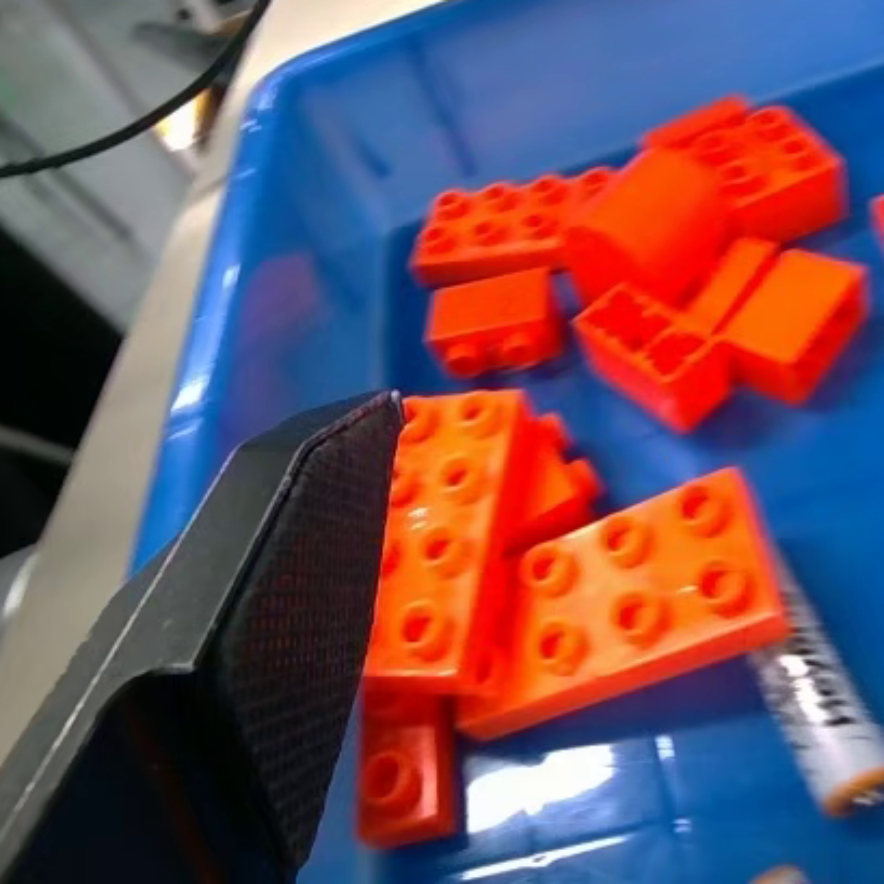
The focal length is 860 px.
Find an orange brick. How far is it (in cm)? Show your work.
Location: (662, 591)
Endpoints: (578, 531), (633, 689)
Apparent size = √((633 − 578)² + (689 − 531)²) = 167 px
Physical size ≈ 2.9 cm
Distance from the camera = focal length × physical size / apparent size = 860 × 2.9 / 167 = 14.9 cm
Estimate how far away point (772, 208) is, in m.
0.214
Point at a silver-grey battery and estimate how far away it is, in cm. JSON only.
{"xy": [844, 753], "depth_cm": 12.8}
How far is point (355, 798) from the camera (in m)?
0.149
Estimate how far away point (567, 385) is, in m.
0.208
